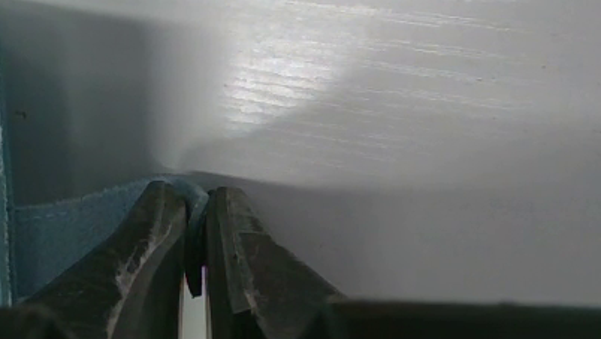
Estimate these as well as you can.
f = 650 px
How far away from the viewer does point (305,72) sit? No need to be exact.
It's 14 cm away.
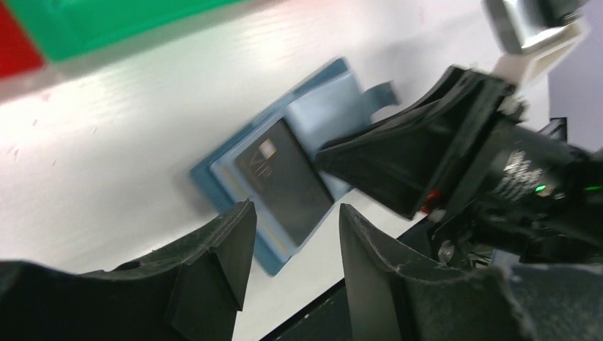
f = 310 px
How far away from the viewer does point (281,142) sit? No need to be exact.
It's 22 cm away.
